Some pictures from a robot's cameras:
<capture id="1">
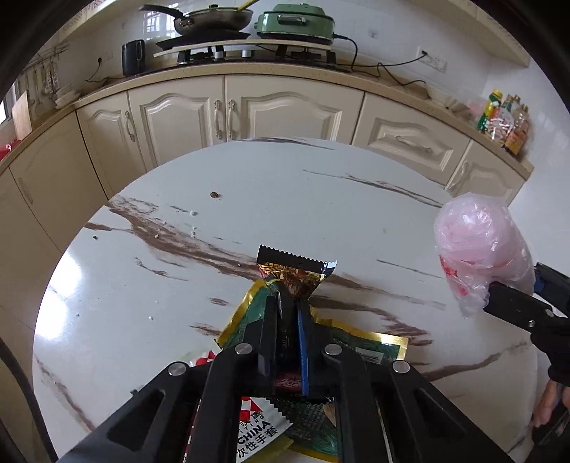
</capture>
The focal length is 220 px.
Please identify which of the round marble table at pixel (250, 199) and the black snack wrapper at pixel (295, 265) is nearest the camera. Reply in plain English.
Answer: The nearer one is the black snack wrapper.
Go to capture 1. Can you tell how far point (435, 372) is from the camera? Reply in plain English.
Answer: It's roughly 123 mm from the lens.
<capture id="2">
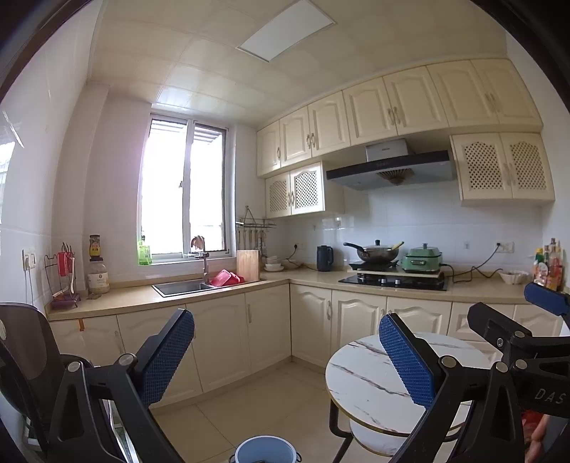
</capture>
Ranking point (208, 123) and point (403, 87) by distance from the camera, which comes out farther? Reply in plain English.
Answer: Point (208, 123).
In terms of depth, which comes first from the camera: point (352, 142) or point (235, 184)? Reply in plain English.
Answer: Should be point (352, 142).
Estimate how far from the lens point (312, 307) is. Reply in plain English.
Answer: Approximately 1851 mm.
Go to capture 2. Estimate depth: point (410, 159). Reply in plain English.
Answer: 1280 mm or so.
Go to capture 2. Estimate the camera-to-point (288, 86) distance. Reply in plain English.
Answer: About 1718 mm from the camera.
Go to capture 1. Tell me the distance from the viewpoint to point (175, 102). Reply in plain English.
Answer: I'd estimate 561 mm.
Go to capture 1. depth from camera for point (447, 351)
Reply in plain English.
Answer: Somewhere near 133 mm.
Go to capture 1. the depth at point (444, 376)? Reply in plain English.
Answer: Approximately 119 mm.
